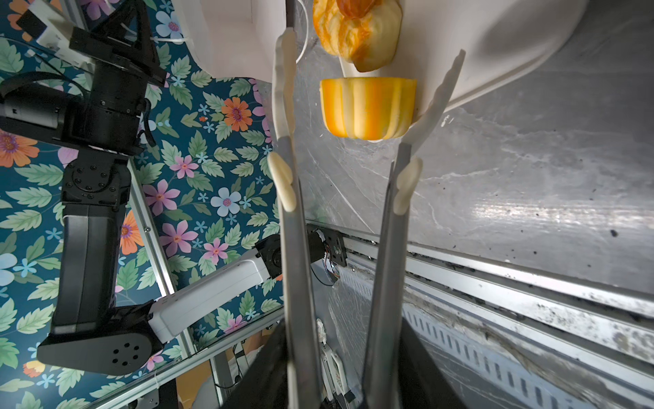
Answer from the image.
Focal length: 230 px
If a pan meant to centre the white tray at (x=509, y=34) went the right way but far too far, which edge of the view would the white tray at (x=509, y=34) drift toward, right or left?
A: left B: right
A
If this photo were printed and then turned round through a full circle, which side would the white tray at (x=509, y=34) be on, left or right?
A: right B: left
A
